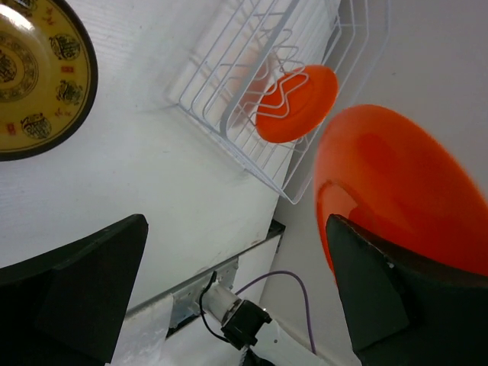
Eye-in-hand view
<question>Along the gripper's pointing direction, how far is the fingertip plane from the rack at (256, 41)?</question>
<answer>38.7 centimetres</answer>
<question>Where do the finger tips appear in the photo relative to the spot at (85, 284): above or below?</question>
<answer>Above</answer>
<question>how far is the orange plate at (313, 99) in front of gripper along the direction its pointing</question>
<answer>29.3 centimetres</answer>
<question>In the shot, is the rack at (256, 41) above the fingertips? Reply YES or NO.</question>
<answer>YES</answer>
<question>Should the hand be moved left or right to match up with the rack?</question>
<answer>Right</answer>
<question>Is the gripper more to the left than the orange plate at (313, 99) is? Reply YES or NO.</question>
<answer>YES</answer>
